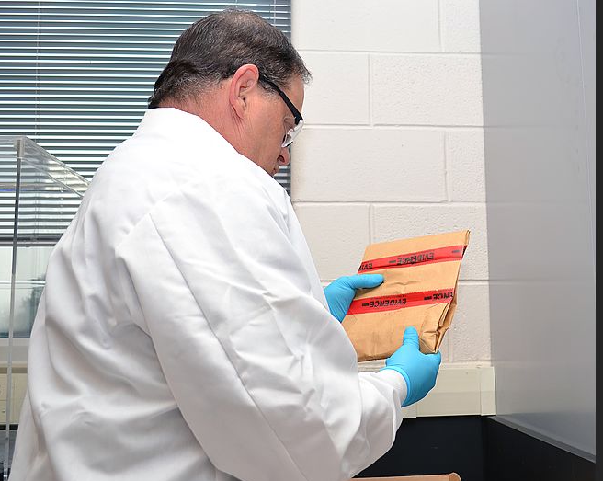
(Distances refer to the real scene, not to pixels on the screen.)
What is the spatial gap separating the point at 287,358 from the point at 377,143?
3.99ft

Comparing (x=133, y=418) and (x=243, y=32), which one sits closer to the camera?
(x=133, y=418)

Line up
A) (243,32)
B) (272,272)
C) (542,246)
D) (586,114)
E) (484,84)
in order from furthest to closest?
1. (484,84)
2. (542,246)
3. (586,114)
4. (243,32)
5. (272,272)

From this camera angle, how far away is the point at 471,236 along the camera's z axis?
1823mm

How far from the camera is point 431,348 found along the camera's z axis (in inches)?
42.5

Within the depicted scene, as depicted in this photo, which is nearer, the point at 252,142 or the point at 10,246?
the point at 252,142

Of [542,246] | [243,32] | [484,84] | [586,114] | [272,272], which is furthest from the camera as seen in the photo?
[484,84]

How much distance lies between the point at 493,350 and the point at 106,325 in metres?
1.26

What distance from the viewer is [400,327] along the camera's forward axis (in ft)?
3.68

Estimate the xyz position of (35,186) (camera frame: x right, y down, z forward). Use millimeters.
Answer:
(-560, -114, 1413)

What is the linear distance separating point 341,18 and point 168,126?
1.15 m

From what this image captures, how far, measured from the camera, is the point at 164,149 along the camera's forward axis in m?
0.85

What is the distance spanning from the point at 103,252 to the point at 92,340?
105mm

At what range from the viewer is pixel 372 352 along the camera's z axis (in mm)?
1156

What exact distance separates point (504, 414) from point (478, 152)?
717 millimetres

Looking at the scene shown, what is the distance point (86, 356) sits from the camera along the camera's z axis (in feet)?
2.59

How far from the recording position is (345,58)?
1.89 meters

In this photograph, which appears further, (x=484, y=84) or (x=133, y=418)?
(x=484, y=84)

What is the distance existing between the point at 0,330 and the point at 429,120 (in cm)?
122

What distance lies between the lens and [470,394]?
1743mm

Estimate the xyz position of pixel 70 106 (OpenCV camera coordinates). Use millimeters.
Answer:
(-679, -394, 1973)

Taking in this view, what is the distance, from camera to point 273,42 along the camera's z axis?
1.02 metres

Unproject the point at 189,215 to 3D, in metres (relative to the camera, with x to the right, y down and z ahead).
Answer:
(-0.13, -0.03, 0.77)
